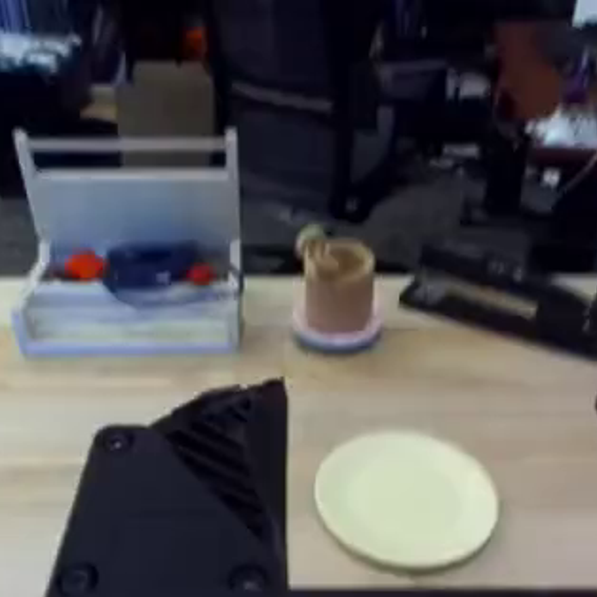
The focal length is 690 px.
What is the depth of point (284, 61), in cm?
183.6
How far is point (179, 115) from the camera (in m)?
2.925
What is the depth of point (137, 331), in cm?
59.8
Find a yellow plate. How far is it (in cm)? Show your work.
Position in the image: (404, 491)
Endpoints: (316, 500), (497, 500)
Size in the image = 497 − 316 = 181 px
Actual size ≈ 11.7 cm
Distance = focal length × actual size ÷ size in the image = 690 × 11.7 ÷ 181 = 44.6 cm
